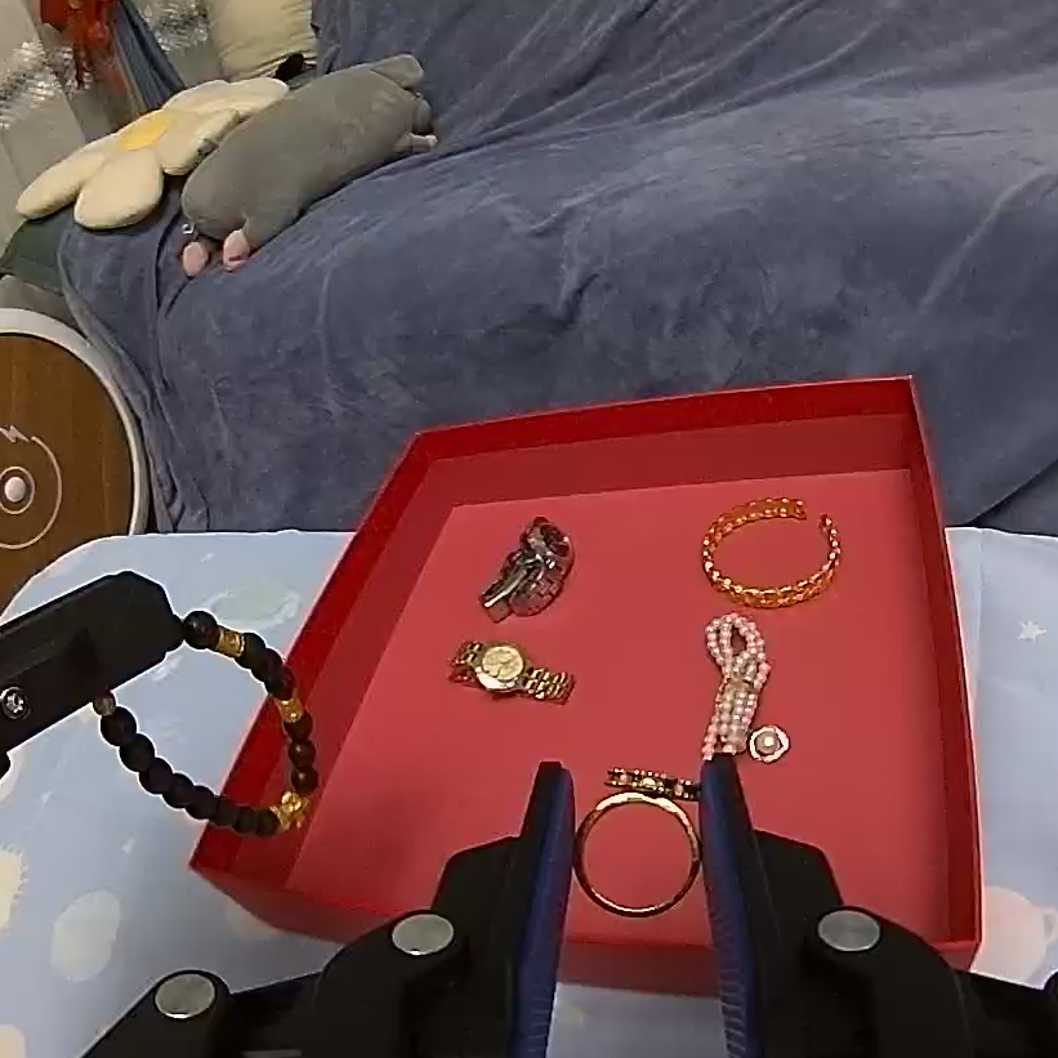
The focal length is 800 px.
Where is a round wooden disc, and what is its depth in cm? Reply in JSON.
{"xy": [4, 458], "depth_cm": 83.6}
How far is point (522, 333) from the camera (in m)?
0.807
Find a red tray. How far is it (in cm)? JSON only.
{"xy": [427, 766], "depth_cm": 29.3}
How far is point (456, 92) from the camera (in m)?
1.134
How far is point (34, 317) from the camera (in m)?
0.856
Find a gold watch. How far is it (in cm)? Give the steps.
Pixel: (499, 666)
Edges: (455, 653), (570, 691)
Apparent size = √((570 - 455)² + (691 - 653)²) = 121 px
Physical size ≈ 4.9 cm
Depth = focal length · physical size / apparent size = 800 · 4.9 / 121 = 32.4 cm
